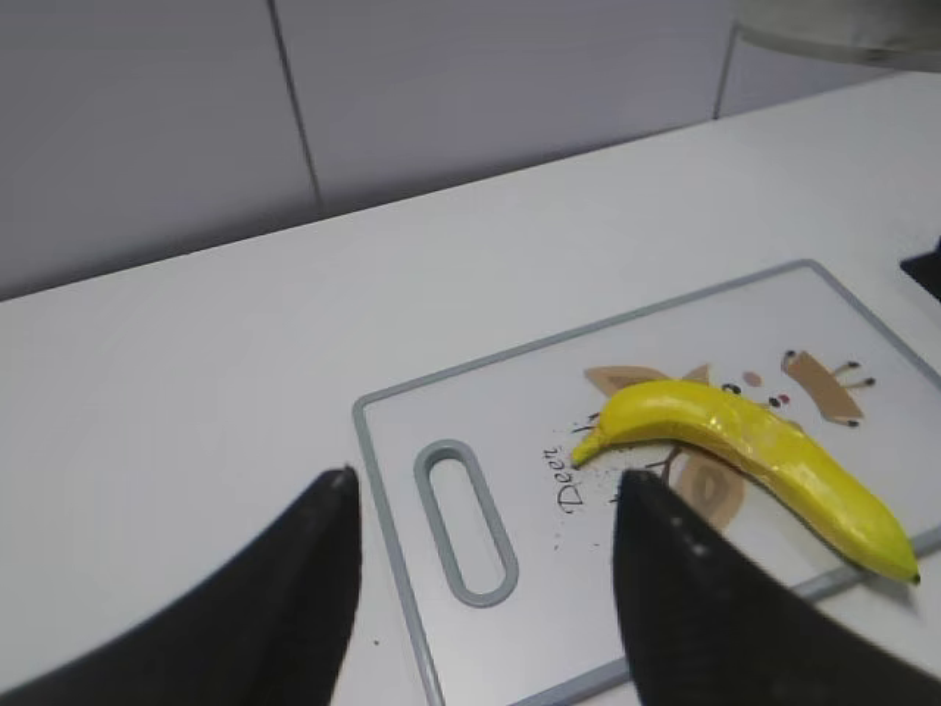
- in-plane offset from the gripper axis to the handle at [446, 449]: You'd move 2 centimetres left and 16 centimetres down.
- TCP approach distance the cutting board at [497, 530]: 25 centimetres.
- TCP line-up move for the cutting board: Right: 1 centimetre and down: 18 centimetres.
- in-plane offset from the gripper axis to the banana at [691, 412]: Move 12 centimetres right and 12 centimetres down.
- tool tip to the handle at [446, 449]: 35 centimetres.
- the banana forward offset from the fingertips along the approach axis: 28 centimetres.
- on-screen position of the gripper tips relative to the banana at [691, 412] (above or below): Below.
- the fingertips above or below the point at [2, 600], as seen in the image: Above.
